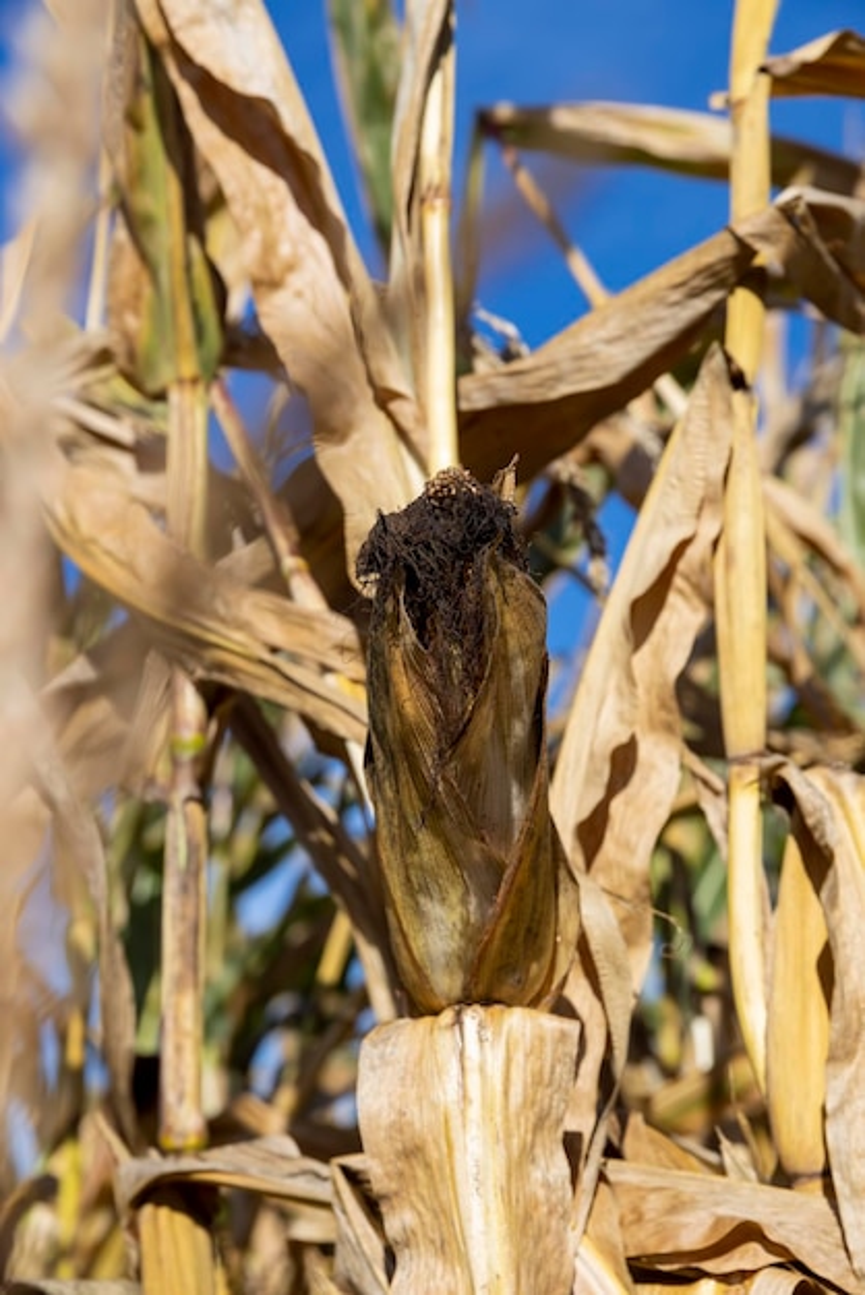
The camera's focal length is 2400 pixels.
How far is the papery husk located at (462,756) away from the dried corn leaf located at (646,671)? (Unit: inches) They're about 10.6 inches apart.
The papery husk located at (462,756), length end to end? (Unit: inches) I'd say 7.1 inches.
Looking at this photo, what's the depth of the papery husk located at (462,756)? (Unit: inches) It's about 31.9 inches away.
